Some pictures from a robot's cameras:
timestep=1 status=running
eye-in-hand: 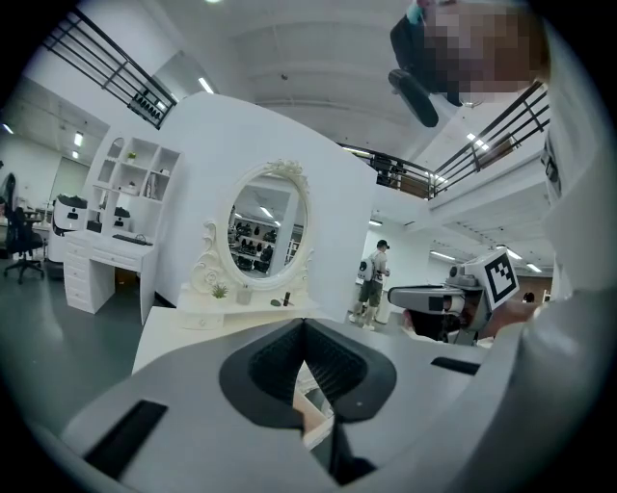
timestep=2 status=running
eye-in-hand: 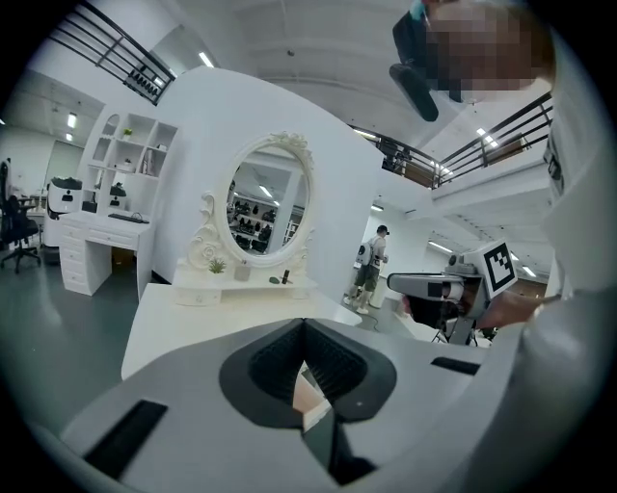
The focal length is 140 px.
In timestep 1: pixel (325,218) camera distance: 1.1 m
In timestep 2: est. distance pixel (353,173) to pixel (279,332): 1.2 m
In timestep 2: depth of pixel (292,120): 1.1 m
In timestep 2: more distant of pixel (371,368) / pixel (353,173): pixel (353,173)
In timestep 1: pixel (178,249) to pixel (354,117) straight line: 5.1 m
